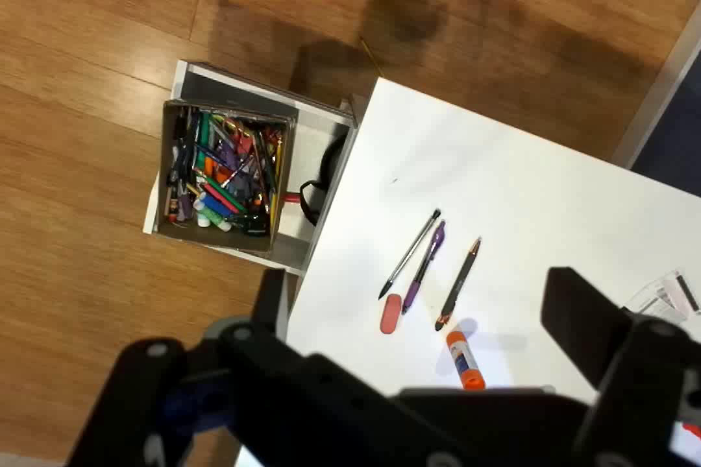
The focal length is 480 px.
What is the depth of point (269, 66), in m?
1.25
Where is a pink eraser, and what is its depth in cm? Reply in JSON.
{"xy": [392, 309], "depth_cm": 64.7}
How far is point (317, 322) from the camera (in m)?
0.67
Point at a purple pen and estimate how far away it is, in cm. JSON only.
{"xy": [439, 235], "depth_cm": 61.2}
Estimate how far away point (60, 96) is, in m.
1.30
